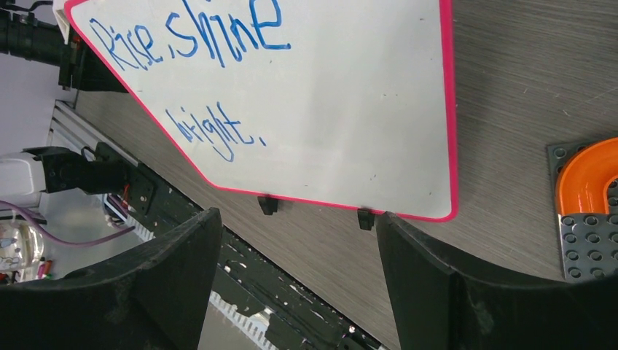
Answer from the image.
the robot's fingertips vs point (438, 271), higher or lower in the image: higher
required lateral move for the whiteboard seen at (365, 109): right
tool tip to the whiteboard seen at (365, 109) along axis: 0.116 metres
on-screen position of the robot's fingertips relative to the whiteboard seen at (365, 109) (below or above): below
